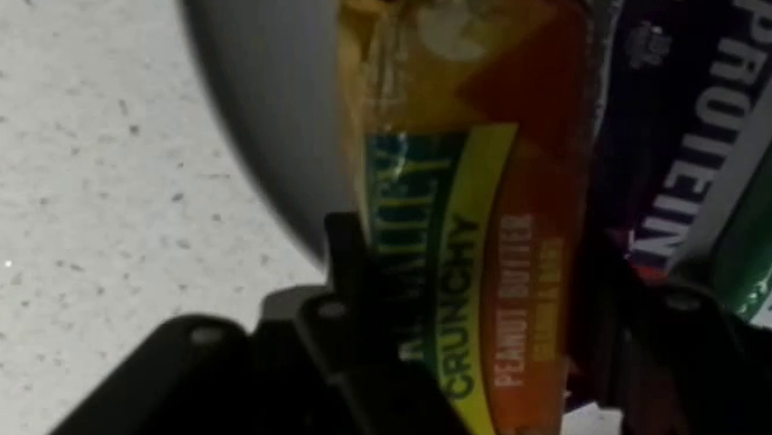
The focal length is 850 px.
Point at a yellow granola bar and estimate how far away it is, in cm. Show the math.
Location: (482, 197)
Opposite edges: (351, 179), (584, 195)
Apparent size = sqrt((584 - 351)^2 + (195 - 179)^2) = 234 px
True size ≈ 3.9 cm
Depth = focal length * true size / apparent size = 850 * 3.9 / 234 = 14.2 cm
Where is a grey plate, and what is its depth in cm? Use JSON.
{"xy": [272, 20], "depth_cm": 18.4}
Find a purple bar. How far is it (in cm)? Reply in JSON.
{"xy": [704, 56], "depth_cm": 17.1}
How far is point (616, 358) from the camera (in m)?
0.133
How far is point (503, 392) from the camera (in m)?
0.149
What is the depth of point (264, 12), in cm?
18.3
